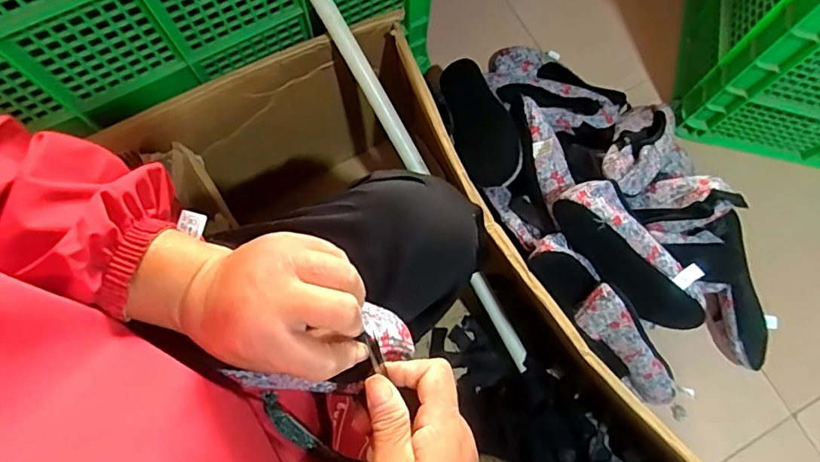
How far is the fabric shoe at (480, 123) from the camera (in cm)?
77.5
